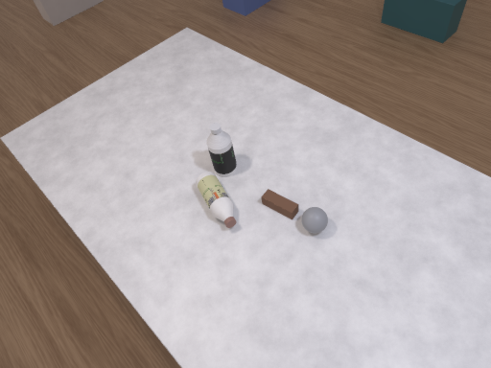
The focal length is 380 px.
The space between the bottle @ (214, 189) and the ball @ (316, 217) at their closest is 0.169 m.
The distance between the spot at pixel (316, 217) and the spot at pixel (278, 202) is 0.121 m.
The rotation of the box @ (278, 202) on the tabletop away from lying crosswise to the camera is 37 deg.
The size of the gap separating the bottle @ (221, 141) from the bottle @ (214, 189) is 0.020 m.
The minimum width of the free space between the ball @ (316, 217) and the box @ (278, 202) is 0.027 m.
